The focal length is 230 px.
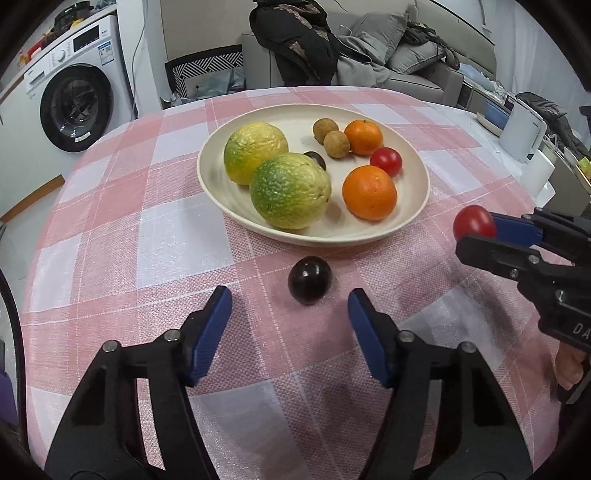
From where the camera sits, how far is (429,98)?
1.024 m

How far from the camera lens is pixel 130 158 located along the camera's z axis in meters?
0.221

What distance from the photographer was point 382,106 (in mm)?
324

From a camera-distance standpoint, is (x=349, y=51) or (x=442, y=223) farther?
(x=349, y=51)

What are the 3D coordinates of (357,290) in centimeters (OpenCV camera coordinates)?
(3.4, 3.0, 10.9)

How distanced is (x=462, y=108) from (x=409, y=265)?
69.92 inches

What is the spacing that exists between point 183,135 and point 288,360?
269 mm

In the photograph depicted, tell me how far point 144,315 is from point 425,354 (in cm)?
14.8

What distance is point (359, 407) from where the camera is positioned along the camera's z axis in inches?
3.40

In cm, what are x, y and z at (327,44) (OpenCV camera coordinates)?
(15.5, -74.8, 67.3)

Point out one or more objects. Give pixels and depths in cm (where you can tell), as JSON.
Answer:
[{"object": "small red tomato", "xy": [385, 161], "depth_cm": 17.2}, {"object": "dark plum", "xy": [309, 279], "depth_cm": 11.3}, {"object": "white appliance", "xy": [522, 129]}, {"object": "cream oval plate", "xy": [210, 184]}]

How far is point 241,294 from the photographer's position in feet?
0.417

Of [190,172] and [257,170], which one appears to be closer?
[257,170]

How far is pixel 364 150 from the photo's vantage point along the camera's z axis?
197mm

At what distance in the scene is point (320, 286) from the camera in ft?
0.375

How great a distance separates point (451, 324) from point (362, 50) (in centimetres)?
123.1

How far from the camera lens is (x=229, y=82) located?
125.6cm

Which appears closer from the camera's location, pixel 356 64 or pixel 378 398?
pixel 378 398
